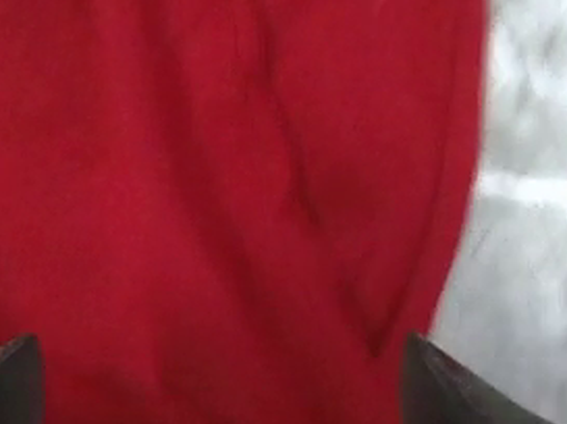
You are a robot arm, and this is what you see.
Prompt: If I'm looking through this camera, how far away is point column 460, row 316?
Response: approximately 202 mm

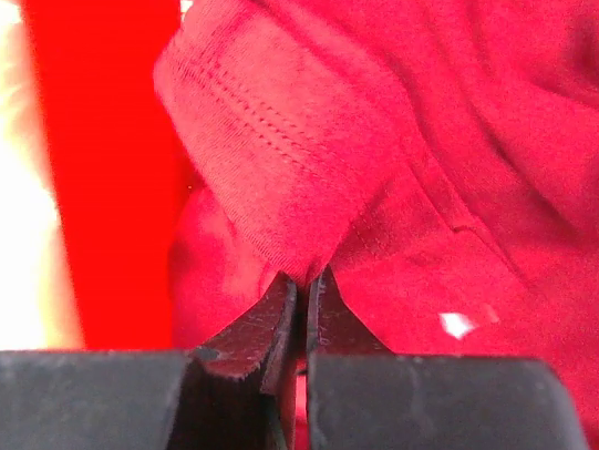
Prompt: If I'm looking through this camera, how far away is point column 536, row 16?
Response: approximately 144 mm

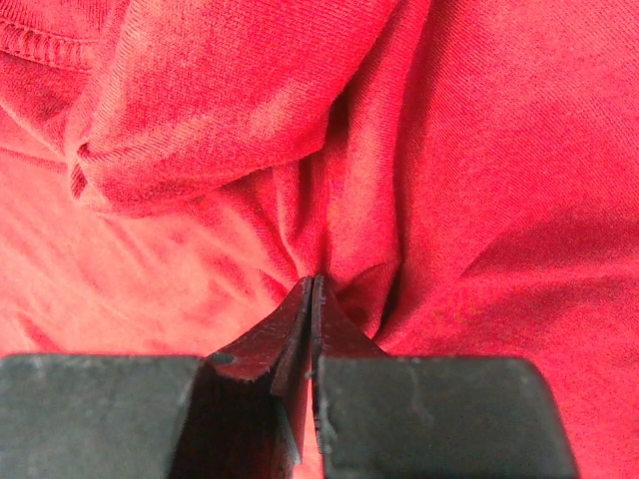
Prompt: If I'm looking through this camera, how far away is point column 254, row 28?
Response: approximately 79 mm

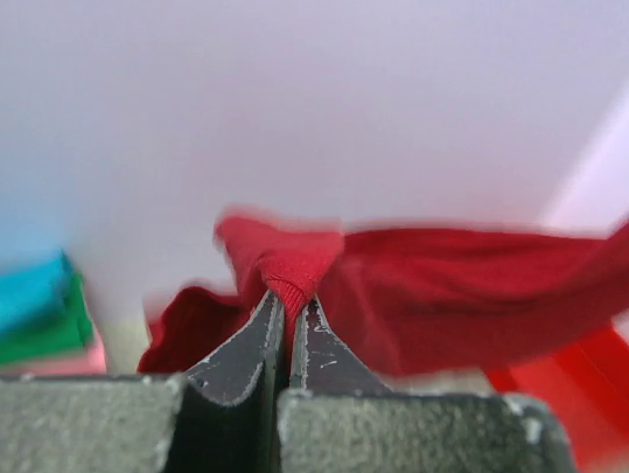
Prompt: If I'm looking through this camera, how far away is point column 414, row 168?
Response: approximately 757 mm

